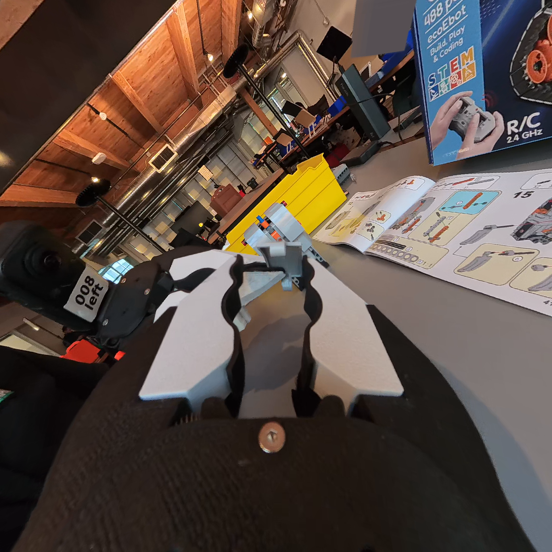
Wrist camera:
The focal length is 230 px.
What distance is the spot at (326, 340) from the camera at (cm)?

Measured from the camera, the spot at (326, 340) is 7.8 cm away.

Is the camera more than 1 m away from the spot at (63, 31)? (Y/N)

Y

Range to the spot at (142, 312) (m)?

Looking through the camera, the spot at (142, 312) is about 0.179 m away.

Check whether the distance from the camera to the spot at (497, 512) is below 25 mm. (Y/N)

N

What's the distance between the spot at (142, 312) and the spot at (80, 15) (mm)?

Taking depth into account, the spot at (142, 312) and the spot at (80, 15) are 3337 mm apart.

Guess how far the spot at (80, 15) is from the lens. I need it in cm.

The spot at (80, 15) lies at roughly 201.0 cm from the camera.

